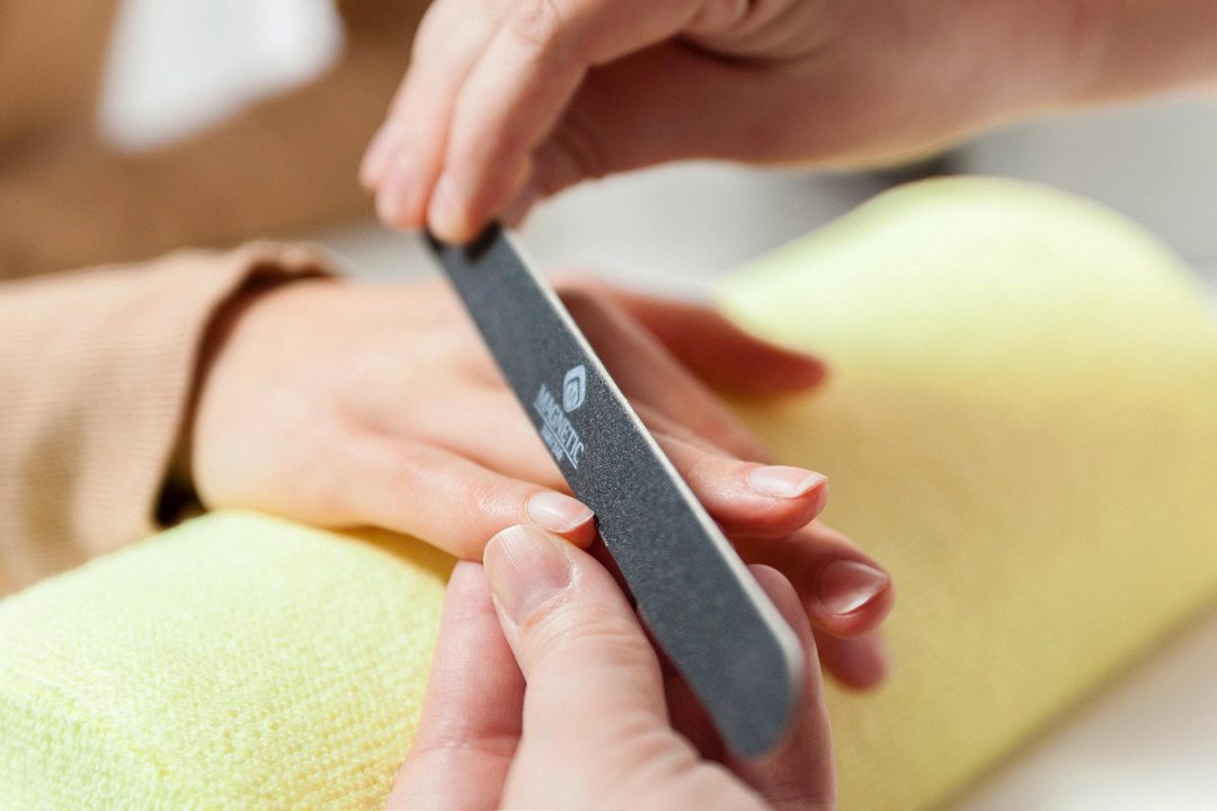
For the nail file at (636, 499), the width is 2 cm.
